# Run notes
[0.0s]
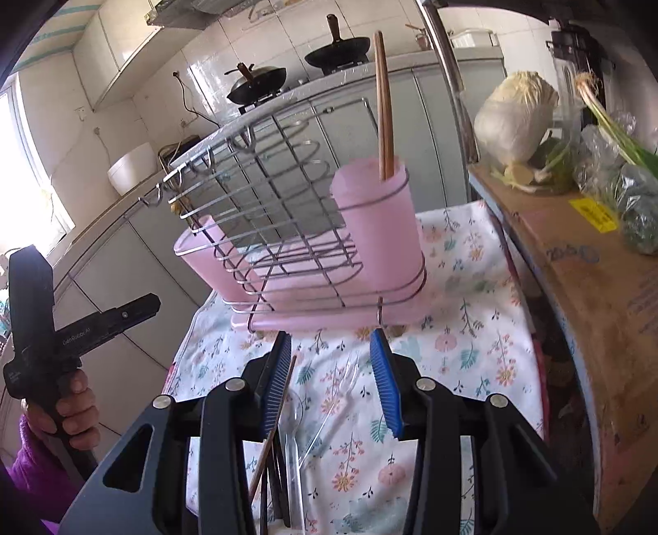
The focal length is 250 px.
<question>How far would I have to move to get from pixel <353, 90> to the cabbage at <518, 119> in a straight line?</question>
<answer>0.687 m.</answer>
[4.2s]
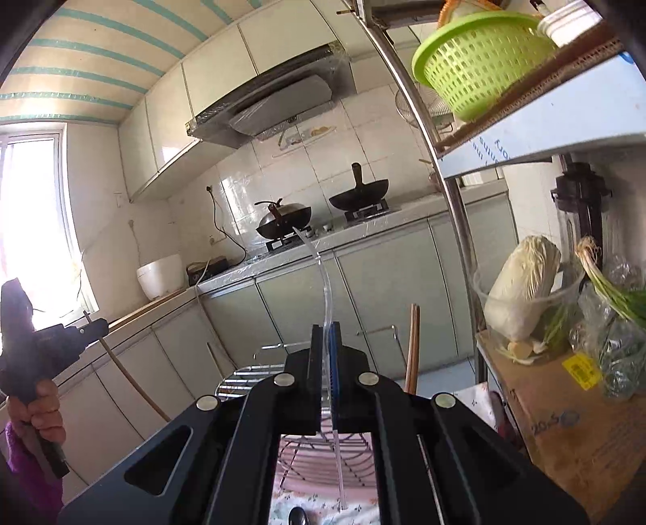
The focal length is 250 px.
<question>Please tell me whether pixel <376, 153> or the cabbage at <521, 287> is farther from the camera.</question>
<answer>Pixel <376, 153>.</answer>
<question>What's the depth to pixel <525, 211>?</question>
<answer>0.684 m.</answer>
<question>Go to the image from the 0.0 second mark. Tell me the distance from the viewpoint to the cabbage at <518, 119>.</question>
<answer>0.237 m.</answer>
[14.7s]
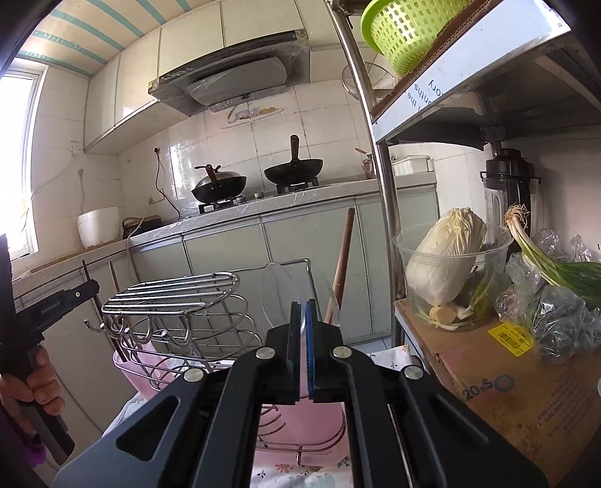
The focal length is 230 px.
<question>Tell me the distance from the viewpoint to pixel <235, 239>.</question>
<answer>0.973 m.</answer>
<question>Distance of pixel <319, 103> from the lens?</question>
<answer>1.333 m.</answer>
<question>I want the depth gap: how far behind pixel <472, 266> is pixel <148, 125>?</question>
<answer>0.913 m.</answer>
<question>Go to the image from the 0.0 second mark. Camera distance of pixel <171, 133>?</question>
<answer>1.402 m.</answer>
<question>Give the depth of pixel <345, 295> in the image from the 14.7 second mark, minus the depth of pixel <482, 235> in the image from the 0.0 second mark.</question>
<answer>0.714 m.</answer>
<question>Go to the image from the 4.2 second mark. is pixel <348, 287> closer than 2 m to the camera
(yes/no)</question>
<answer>Yes.</answer>
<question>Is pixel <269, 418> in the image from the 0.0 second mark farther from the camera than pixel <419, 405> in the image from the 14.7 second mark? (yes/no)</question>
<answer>Yes.</answer>
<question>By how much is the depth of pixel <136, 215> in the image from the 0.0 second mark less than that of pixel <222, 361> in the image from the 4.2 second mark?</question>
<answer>0.398 m.</answer>
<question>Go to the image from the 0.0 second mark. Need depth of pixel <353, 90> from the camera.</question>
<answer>0.738 m.</answer>
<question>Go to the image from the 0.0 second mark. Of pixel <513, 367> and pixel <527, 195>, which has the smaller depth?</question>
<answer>Pixel <513, 367>.</answer>
